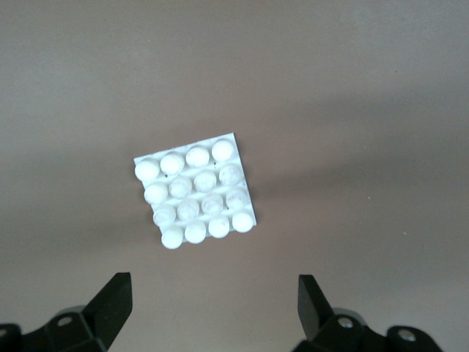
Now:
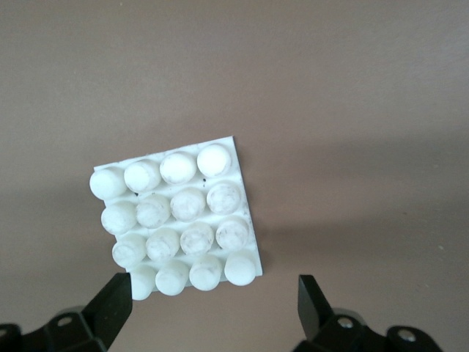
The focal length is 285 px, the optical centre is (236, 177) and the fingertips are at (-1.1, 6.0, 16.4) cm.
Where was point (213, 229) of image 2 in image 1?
[222, 196]
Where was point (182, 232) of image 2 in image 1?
[202, 200]
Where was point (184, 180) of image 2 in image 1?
[203, 165]
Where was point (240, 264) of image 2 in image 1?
[242, 218]
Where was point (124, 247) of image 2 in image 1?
[162, 213]
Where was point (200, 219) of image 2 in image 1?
[214, 190]
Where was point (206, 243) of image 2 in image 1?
[219, 206]
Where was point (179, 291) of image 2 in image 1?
[202, 240]
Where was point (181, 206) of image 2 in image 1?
[202, 183]
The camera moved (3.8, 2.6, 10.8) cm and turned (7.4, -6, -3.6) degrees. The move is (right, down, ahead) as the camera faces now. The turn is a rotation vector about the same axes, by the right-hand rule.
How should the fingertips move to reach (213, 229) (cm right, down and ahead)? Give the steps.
Same point in image 1: (222, 196)
Lens distortion: small
Corrected for the turn = (222, 196) rotated by (-7.4, 6, 3.6) degrees = (250, 234)
Disparity in x = 250 - 213 = 37 px
Pixels from centre = 250 - 236 = 14 px
Depth = (focal length × move right - pixels from centre × move ahead) / disparity = (285 × 3.8 - 14 × 10.8) / 37 = (1083 - 151.2) / 37 = 931.8 / 37 = 25.2 cm
Right of the camera = (x - centre x) × depth / focal length = (213 - 236) × 25.2 / 285 = -2.0 cm
Down from the camera = (y - centre y) × depth / focal length = (229 - 177) × 25.2 / 285 = 4.6 cm
From the fingertips = (right, down, depth) - fingertips = (-2.0, 4.6, 25.2) - (-1.1, 6.0, 16.4) = (-0.9, -1.4, 8.8) cm
Would the fingertips close on that exact spot? no
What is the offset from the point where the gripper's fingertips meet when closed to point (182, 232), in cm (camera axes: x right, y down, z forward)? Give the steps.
Same point in image 1: (202, 200)
Lens distortion: small
Corrected for the turn = (202, 200) rotated by (-7.4, 6, 3.6) degrees = (229, 236)
Disparity in x = 229 - 182 = 47 px
Pixels from centre = 229 - 236 = -7 px
Depth = (focal length × move right - pixels from centre × move ahead) / disparity = (285 × 3.8 - (-7) × 10.8) / 47 = (1083 - (-75.6)) / 47 = 1158.6 / 47 = 24.7 cm
Right of the camera = (x - centre x) × depth / focal length = (182 - 236) × 24.7 / 285 = -4.7 cm
Down from the camera = (y - centre y) × depth / focal length = (232 - 177) × 24.7 / 285 = 4.8 cm
From the fingertips = (right, down, depth) - fingertips = (-4.7, 4.8, 24.7) - (-1.1, 6.0, 16.4) = (-3.6, -1.2, 8.3) cm
Would the fingertips close on that exact spot? no
